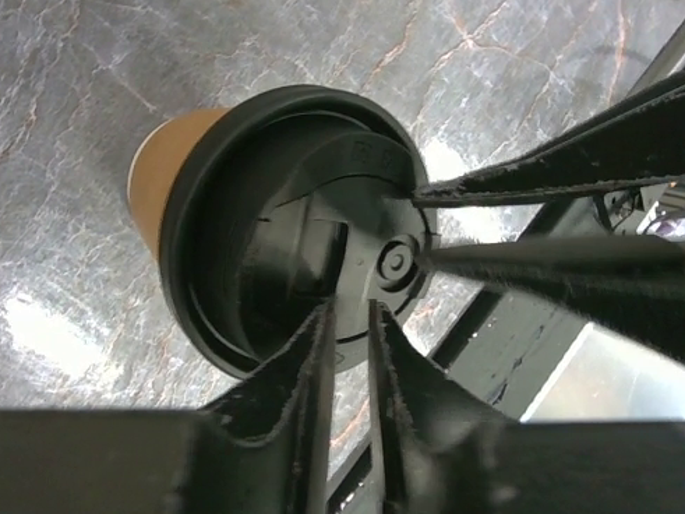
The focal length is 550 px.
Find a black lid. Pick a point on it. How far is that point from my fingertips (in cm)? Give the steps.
Where the fingertips would meet: pixel (349, 313), depth ≈ 14.9 cm
Black lid: pixel (289, 214), depth ≈ 13.0 cm
Ahead = object depth - fingertip depth = 13.0 - 14.9 = -1.9 cm
Right of the fingertips ≈ -1.4 cm
Down from the fingertips ≈ -2.6 cm
Straight-line distance = √(ahead² + right² + down²) = √((-1.9)² + (-1.4)² + (-2.6)²) = 3.5 cm
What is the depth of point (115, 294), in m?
0.220
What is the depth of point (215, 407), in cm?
8.0
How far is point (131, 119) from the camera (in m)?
0.206
